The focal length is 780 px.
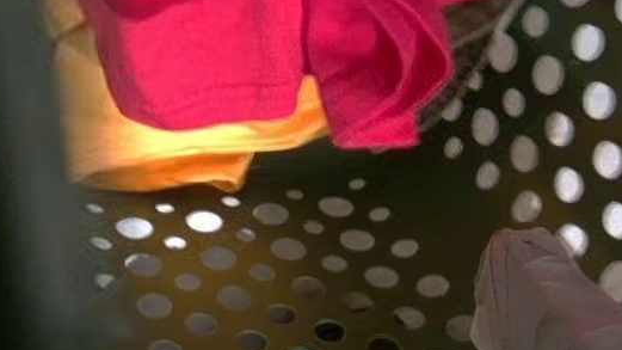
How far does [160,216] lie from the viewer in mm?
392

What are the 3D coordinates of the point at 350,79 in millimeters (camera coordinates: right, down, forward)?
(12, -32, 281)

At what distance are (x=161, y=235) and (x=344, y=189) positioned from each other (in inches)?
3.89

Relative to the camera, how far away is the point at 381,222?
39.8 cm

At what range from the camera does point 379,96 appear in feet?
0.903

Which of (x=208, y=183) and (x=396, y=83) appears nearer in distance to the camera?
(x=396, y=83)

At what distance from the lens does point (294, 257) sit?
1.255ft

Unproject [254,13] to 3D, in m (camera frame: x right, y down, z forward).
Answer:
(-0.021, -0.056, 0.281)

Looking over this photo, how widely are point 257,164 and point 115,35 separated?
5.57 inches

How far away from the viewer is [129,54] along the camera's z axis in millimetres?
287

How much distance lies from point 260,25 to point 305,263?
0.136m

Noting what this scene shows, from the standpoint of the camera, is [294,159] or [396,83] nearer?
[396,83]

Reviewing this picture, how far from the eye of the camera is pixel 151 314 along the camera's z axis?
0.338 metres

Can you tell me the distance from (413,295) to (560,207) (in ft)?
0.234

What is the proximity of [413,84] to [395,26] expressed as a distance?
0.021m

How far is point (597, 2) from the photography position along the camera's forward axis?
330 millimetres

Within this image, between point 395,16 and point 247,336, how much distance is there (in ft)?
0.491

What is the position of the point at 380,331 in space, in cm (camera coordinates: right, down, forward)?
(3.0, 6.9, 34.8)

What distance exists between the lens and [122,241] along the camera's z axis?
1.224 ft

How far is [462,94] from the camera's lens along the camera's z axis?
0.399m
